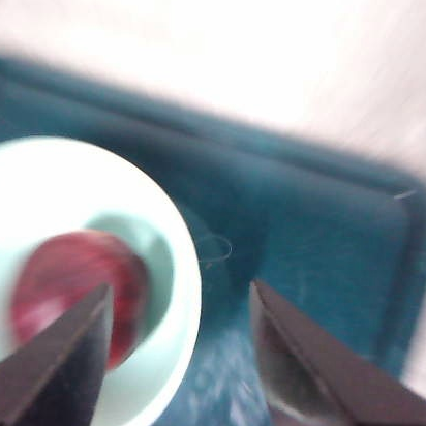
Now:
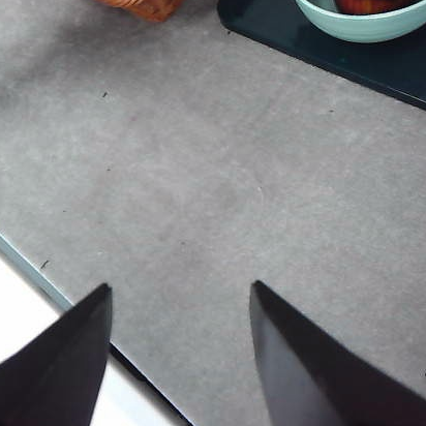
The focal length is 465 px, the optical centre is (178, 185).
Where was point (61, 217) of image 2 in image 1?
out of view
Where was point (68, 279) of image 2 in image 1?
out of view
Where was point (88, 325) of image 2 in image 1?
on the gripper
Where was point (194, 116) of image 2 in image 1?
out of view
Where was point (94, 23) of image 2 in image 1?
out of view
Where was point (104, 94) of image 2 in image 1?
out of view
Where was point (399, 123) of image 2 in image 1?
out of view
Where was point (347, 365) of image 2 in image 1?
on the gripper
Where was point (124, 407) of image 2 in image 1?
out of view
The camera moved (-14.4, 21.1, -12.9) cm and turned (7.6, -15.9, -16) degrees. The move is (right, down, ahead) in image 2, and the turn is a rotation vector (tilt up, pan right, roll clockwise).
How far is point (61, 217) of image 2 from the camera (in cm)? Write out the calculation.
Match in image 1: out of view, so can't triangulate
Depth by eye ≈ 38.3 cm
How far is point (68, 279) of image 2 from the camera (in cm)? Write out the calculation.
Match in image 1: out of view, so can't triangulate
Depth by eye ≈ 35.8 cm
